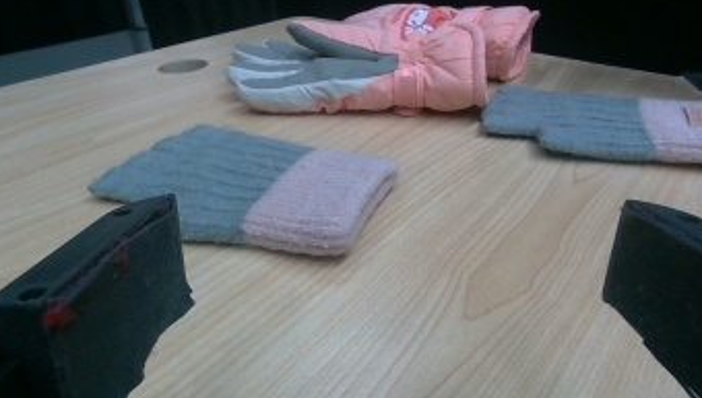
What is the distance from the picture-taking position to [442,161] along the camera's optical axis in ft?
0.895

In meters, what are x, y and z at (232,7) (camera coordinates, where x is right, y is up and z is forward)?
(-0.369, 0.598, 1.386)

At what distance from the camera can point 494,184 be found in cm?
25.0

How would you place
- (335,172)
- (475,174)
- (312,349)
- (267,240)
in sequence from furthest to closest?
(475,174) > (335,172) > (267,240) > (312,349)

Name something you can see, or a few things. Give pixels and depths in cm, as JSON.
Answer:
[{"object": "grey-pink knit mitt", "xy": [246, 188], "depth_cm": 22.9}]

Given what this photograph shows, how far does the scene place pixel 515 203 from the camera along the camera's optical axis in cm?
23.4

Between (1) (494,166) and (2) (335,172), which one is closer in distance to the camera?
(2) (335,172)

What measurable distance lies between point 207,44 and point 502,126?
38.1 cm

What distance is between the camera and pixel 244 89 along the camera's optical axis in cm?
32.9

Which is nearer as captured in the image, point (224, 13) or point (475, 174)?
point (475, 174)

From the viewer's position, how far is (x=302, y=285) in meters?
0.186

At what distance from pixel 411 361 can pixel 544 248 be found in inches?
3.53

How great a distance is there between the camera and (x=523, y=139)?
0.976 feet

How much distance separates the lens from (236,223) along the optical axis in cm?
20.7

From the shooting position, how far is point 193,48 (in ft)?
1.693

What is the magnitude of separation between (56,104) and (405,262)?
33.9 centimetres

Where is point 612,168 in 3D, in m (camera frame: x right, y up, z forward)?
(0.154, 0.018, 0.262)

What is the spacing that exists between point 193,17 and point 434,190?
142.7 centimetres
